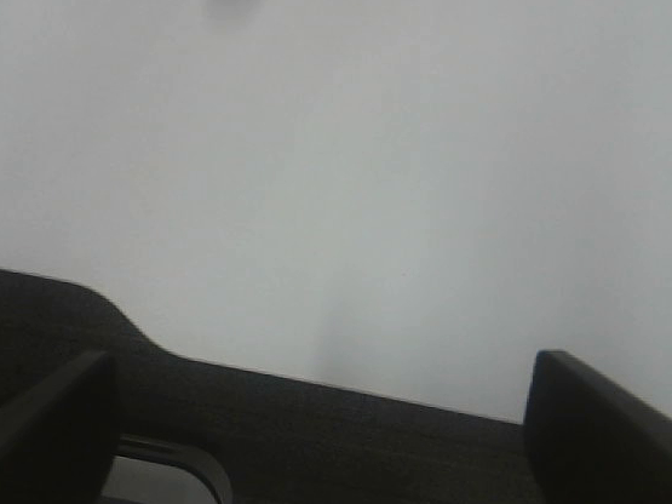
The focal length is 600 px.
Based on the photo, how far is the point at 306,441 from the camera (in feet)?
3.26

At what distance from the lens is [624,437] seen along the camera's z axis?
0.294 ft

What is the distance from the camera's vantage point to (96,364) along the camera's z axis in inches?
4.22

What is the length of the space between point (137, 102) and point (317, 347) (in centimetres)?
15.5

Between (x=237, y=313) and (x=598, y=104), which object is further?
(x=598, y=104)

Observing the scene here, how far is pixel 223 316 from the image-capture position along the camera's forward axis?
29.5 cm

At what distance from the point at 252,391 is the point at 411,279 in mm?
99

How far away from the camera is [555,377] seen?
0.11 m

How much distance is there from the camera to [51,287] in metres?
0.29

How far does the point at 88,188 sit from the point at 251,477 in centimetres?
78.7

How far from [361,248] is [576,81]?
5.75 inches

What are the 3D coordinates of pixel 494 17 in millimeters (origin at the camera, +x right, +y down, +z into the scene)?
(85, -126, 327)

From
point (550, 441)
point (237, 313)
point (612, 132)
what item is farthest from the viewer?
point (612, 132)

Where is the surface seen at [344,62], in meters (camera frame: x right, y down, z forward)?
(0.004, -0.100, 0.319)

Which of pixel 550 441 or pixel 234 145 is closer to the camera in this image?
pixel 550 441

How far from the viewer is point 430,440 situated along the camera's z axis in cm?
31.7

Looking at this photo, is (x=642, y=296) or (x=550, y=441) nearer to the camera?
(x=550, y=441)

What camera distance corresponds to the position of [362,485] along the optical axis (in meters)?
1.00

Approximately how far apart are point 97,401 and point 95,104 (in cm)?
24.0

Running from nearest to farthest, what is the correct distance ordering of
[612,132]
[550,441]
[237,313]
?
[550,441] → [237,313] → [612,132]

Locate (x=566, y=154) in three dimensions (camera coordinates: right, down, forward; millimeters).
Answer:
(119, -51, 317)

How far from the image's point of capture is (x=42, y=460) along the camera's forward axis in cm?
8.9

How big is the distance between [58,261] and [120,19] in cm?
13.0
